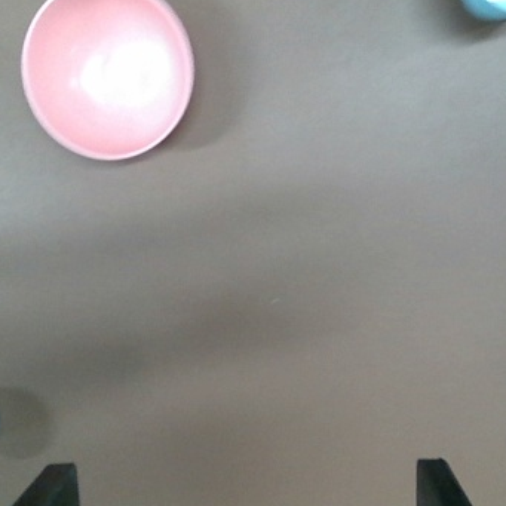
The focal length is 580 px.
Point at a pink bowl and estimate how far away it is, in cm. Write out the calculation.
Position in the image: (109, 52)
Edge pixels: (44, 4), (170, 130)
Size in pixels = sqrt((170 - 44)^2 + (130 - 4)^2) = 178 px
Real size ≈ 13.2 cm
Distance = focal length * real size / size in pixels = 580 * 13.2 / 178 = 43.0 cm
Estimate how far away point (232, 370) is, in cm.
53.8
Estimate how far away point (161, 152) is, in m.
0.50
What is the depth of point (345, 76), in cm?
47.3
